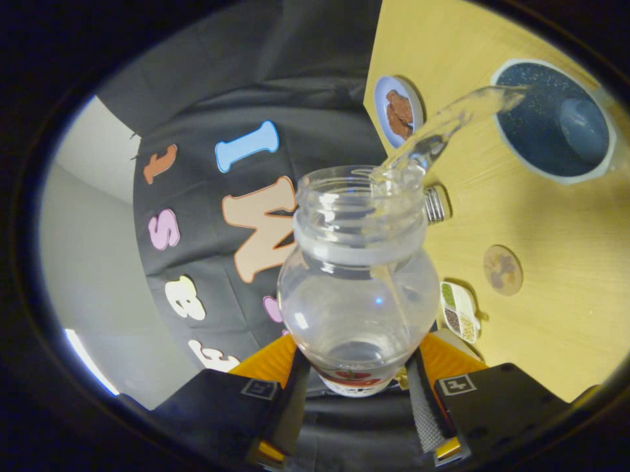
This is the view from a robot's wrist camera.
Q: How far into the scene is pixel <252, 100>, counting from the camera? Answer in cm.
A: 77.9 centimeters
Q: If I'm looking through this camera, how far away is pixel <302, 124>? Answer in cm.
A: 73.5 centimeters
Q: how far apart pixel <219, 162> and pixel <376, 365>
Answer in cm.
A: 97.5 centimeters
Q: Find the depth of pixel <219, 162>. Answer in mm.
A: 826 millimeters
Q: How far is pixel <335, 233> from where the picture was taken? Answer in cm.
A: 6.5 centimeters
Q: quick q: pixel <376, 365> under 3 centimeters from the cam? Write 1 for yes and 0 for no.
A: 0
